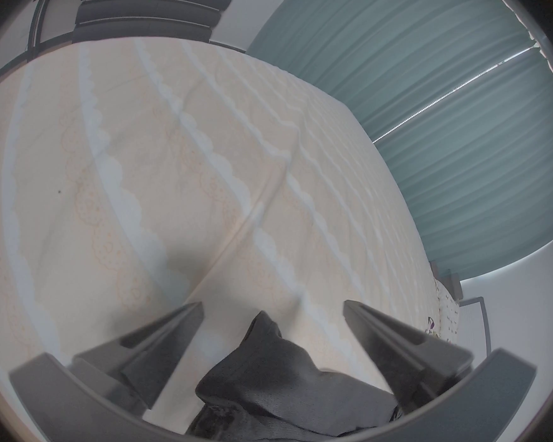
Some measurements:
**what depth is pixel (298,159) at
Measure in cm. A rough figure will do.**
21

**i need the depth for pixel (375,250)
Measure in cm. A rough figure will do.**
26

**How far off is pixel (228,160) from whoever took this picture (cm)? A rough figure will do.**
13

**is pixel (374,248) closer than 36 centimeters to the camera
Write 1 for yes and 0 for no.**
1

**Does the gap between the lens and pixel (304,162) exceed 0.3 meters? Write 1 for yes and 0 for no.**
0

